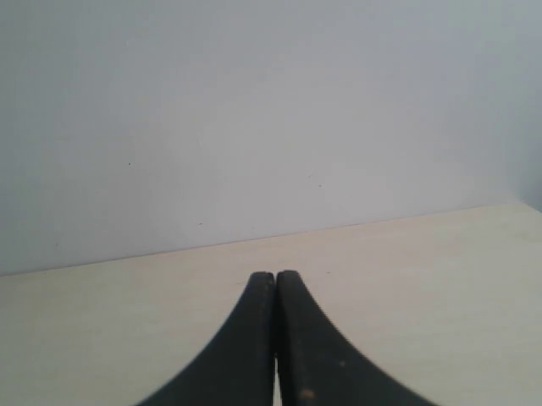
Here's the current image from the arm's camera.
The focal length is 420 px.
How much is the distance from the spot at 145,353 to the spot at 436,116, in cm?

54.4cm

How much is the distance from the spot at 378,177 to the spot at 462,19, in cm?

26.8cm

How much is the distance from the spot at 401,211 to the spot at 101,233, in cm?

49.4cm

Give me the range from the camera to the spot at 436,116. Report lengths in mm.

675mm

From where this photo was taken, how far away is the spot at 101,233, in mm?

669mm

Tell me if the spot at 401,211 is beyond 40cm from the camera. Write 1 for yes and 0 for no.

1

